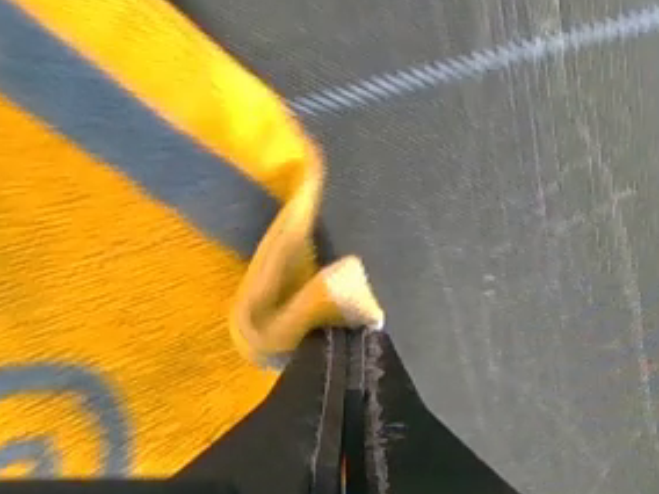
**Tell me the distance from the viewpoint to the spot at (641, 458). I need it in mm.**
188 mm.

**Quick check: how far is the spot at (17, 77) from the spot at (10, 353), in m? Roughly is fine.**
0.04 m.

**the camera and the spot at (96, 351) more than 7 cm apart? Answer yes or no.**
Yes.

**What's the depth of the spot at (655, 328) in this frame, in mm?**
174 mm.

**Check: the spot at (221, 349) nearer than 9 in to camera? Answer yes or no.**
Yes.

